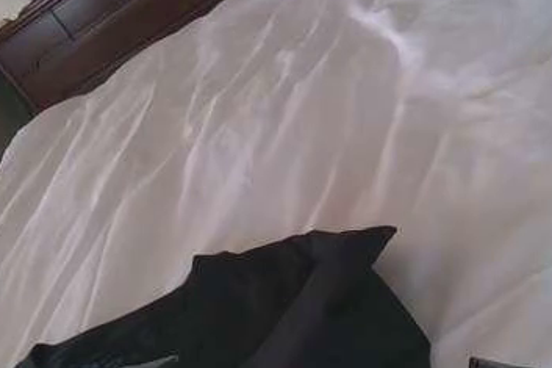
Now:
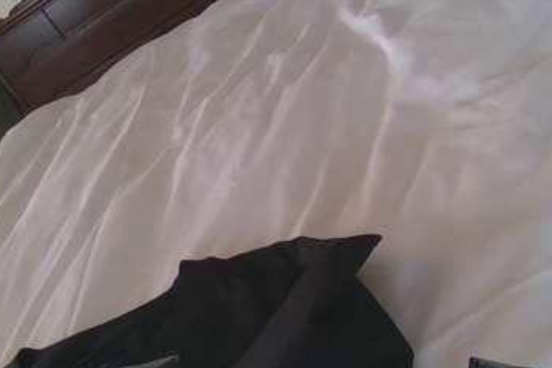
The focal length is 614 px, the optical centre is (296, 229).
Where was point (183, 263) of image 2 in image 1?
[196, 258]
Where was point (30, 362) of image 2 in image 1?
[44, 357]
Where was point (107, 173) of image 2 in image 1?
[118, 170]
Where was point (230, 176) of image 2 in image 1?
[242, 171]
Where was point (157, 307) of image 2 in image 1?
[169, 302]
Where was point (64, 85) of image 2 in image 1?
[74, 85]
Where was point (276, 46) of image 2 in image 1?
[285, 42]
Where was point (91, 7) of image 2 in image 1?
[100, 7]
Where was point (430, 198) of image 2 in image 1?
[445, 190]
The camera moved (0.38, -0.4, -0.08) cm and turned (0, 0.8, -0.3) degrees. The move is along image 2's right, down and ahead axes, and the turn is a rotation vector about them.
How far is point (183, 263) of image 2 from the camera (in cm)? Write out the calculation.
In image 1: (196, 258)
Lens distortion: small
With the camera's turn undone = (196, 258) rotated by (0, -0.8, 0.3) degrees = (187, 258)
Shift in y = 258 - 263 = -5 px, too small to triangulate
Estimated depth: about 47.8 cm
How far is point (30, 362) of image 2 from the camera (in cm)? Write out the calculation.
In image 1: (44, 357)
Lens distortion: small
With the camera's turn undone = (44, 357) rotated by (0, -0.8, 0.3) degrees = (33, 356)
Shift in y = 356 - 362 = -6 px, too small to triangulate
Estimated depth: about 49.2 cm
